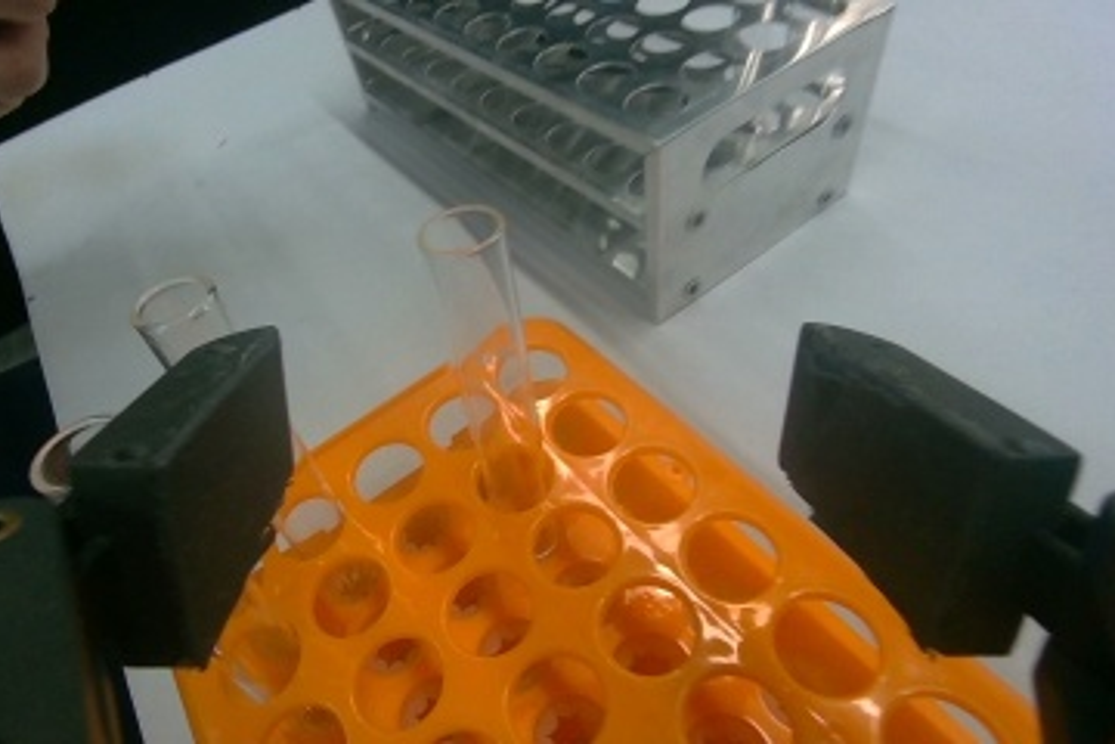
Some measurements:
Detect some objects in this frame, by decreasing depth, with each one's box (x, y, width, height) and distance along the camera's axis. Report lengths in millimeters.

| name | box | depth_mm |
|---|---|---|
| silver metal test tube rack | [331, 0, 561, 322] | 191 |
| clear glass test tube | [273, 431, 71, 121] | 161 |
| orange plastic test tube rack | [177, 319, 861, 425] | 134 |
| clear glass test tube | [130, 276, 102, 93] | 112 |

